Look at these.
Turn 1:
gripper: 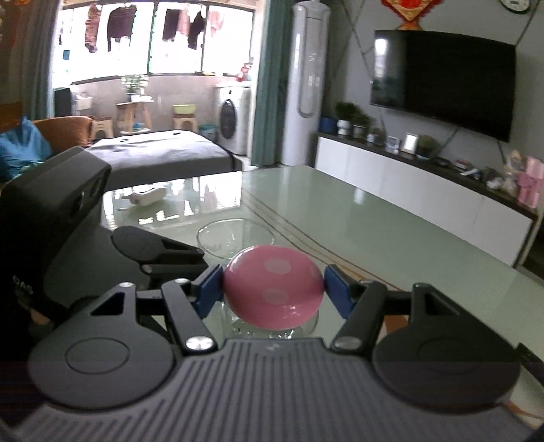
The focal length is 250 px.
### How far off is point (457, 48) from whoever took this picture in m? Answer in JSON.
{"estimate_m": 1.46}

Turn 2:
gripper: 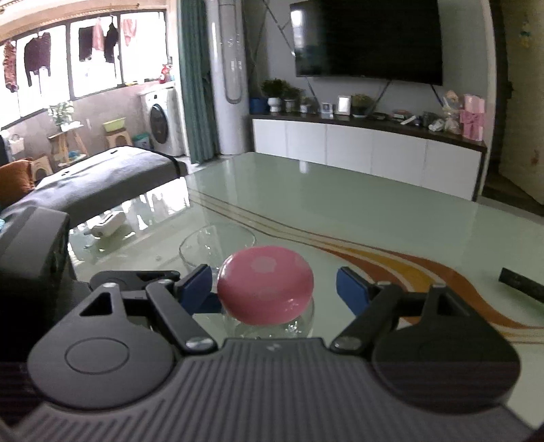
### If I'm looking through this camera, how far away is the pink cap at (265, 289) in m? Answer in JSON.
{"estimate_m": 0.15}

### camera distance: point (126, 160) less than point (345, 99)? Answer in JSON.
{"estimate": true}

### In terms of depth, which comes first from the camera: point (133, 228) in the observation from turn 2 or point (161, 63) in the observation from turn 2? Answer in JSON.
{"estimate": "point (133, 228) in the observation from turn 2"}

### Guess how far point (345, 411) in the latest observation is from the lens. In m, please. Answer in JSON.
{"estimate_m": 0.04}

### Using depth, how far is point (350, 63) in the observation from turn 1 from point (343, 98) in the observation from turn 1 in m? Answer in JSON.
{"estimate_m": 0.45}

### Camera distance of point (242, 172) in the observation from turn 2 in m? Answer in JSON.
{"estimate_m": 0.89}

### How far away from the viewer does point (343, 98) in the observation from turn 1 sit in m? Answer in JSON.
{"estimate_m": 2.85}

